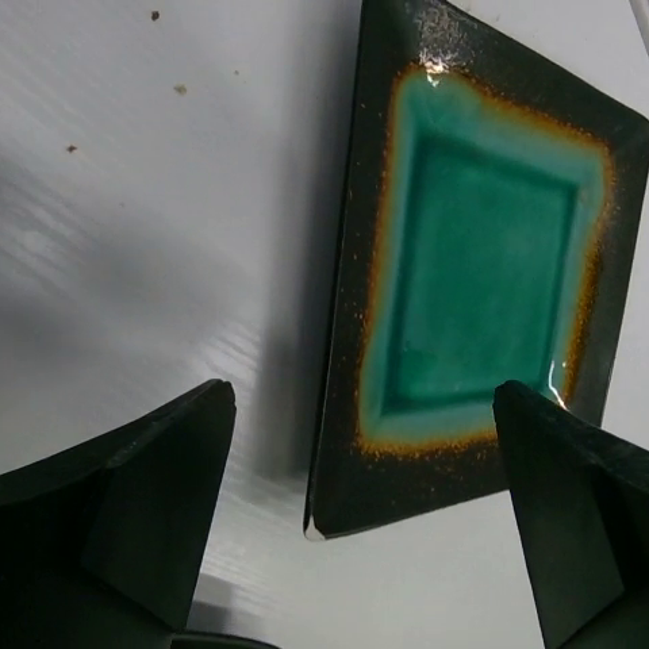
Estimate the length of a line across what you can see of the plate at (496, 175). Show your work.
True size ≈ 20.8 cm
Edges: (459, 502), (511, 40)
Size in pixels = √((511 − 459)² + (502 − 40)²) = 465 px
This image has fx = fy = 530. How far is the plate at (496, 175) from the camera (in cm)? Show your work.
Depth = focal length × true size / size in pixels = 530 × 20.8 / 465 = 23.7 cm
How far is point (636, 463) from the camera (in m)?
0.086
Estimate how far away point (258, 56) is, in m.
0.177
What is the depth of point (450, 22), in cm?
20.3
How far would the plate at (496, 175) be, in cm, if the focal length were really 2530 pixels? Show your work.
Depth = focal length × true size / size in pixels = 2530 × 20.8 / 465 = 113.2 cm
